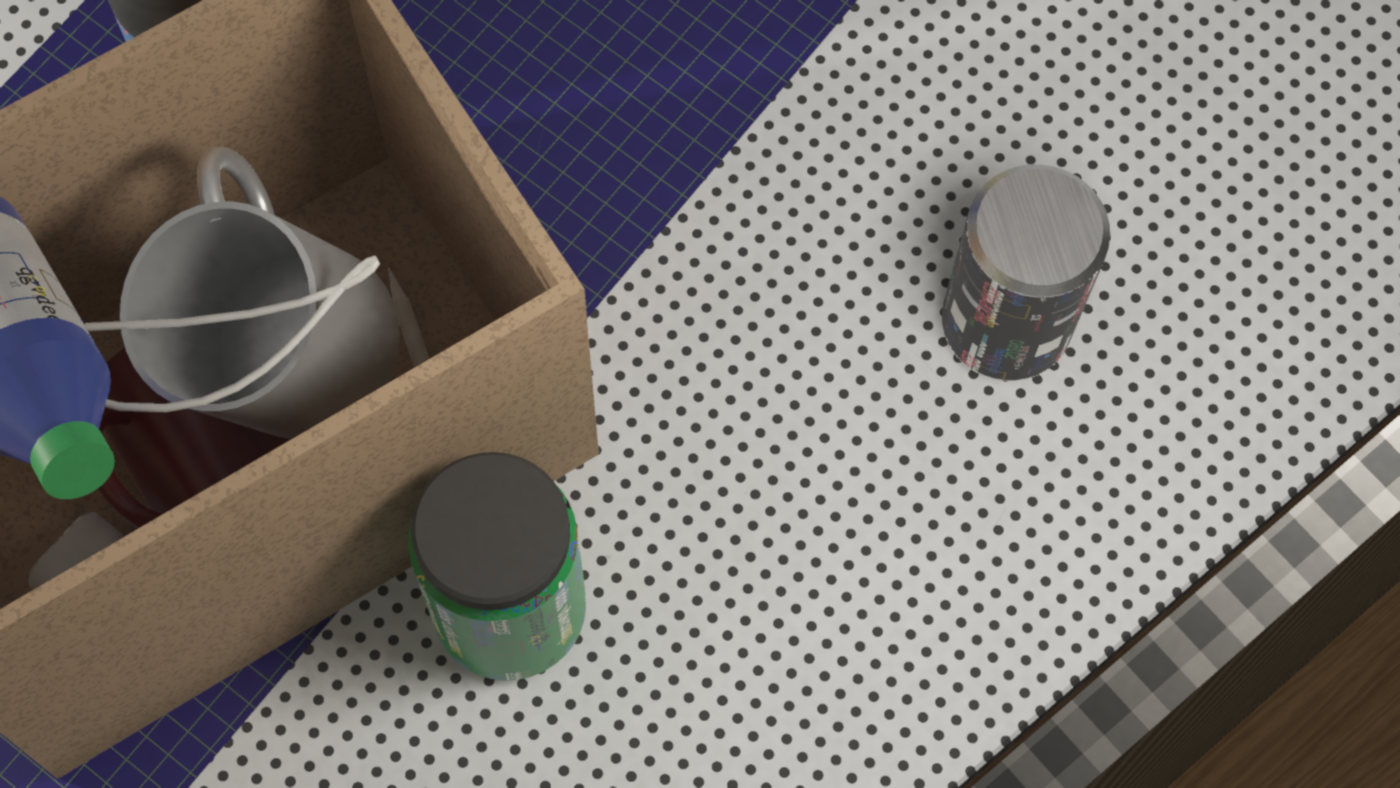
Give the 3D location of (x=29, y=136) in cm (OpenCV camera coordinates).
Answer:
(-28.6, -11.0, 107.0)

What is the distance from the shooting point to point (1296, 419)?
124.8cm

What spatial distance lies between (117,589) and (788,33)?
49.1 cm

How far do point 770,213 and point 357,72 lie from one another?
227 millimetres

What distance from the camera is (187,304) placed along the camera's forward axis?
1127mm

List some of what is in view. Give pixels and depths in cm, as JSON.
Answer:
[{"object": "mug", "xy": [249, 274], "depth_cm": 116.1}]

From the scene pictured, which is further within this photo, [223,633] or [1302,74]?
[1302,74]

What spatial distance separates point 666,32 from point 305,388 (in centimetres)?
34.1

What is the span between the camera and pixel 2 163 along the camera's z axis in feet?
3.531

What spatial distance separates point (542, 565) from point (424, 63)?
219 millimetres

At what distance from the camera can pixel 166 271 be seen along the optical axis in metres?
1.099

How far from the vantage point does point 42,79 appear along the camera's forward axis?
1.302 meters

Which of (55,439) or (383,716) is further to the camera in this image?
(383,716)

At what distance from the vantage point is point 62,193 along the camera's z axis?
1.127 metres

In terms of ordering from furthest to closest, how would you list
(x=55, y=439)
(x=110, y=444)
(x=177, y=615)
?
1. (x=110, y=444)
2. (x=177, y=615)
3. (x=55, y=439)

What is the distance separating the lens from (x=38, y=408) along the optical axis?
1.001 metres

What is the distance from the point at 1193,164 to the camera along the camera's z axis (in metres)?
1.293

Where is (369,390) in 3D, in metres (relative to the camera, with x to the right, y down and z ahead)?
(-0.149, -0.002, 1.128)
